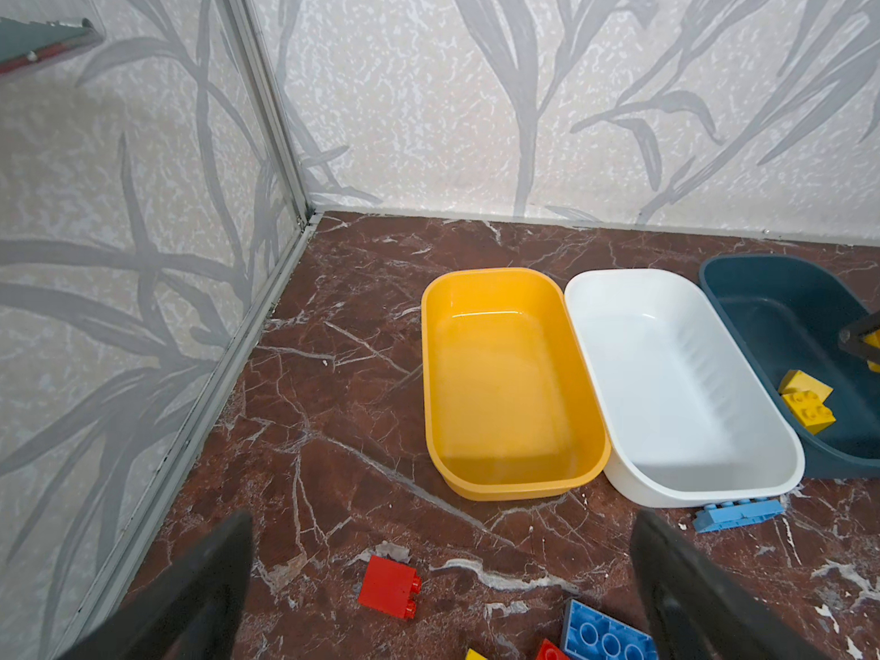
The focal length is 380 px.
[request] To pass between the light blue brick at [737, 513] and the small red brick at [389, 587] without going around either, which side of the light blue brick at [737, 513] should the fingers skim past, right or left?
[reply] left
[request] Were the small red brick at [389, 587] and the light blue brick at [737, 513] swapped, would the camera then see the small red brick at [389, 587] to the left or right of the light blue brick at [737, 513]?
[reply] right
